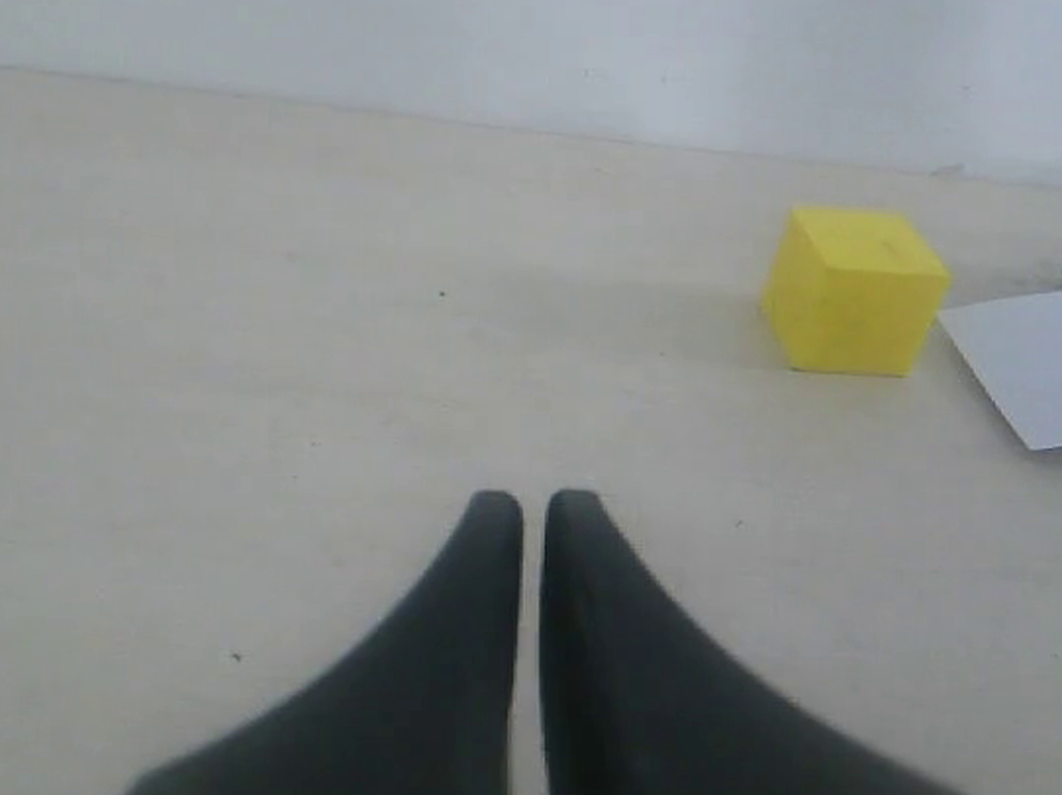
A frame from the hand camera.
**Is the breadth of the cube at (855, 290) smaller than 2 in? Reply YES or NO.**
NO

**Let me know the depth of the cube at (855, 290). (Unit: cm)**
45.2 cm

